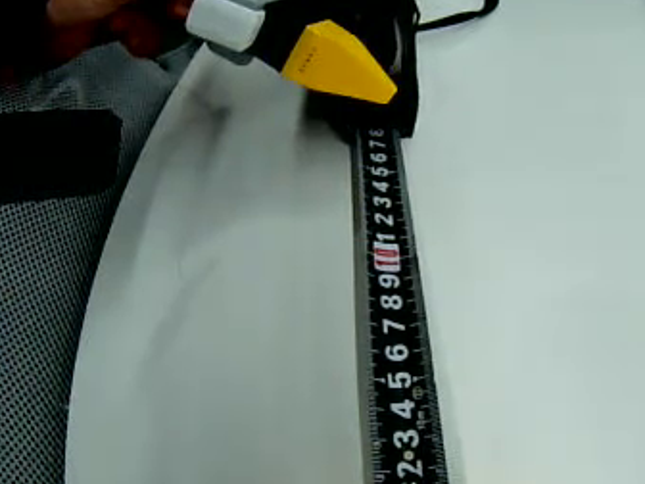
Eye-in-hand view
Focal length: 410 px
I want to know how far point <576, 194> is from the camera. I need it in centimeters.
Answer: 16.0
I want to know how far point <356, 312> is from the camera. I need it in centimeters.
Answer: 15.4
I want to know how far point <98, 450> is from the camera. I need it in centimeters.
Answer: 15.0
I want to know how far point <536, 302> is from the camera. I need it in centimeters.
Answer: 13.7
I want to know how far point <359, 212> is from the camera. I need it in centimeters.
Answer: 17.4
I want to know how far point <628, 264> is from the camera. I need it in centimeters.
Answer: 13.5
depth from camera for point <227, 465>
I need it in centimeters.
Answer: 13.3
